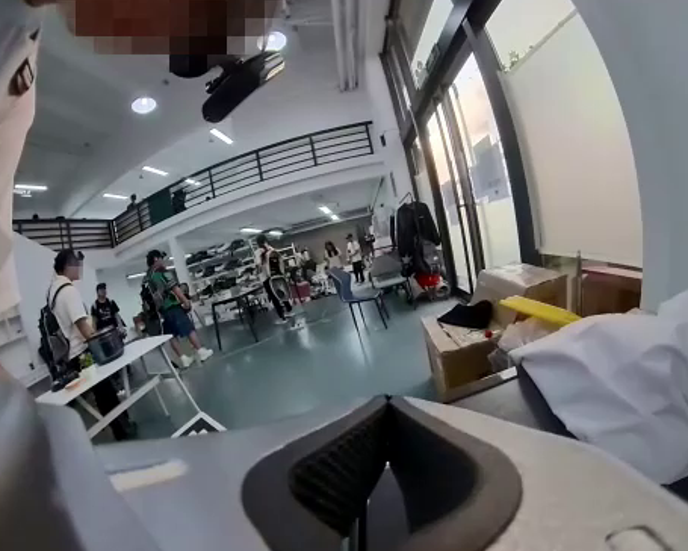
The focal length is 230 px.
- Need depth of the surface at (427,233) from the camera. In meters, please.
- Depth: 2.72 m.
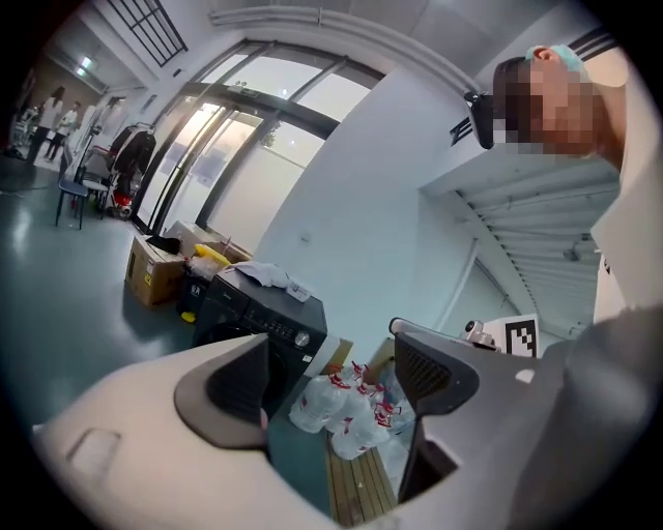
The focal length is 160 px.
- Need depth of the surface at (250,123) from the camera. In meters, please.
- Depth: 1.61 m.
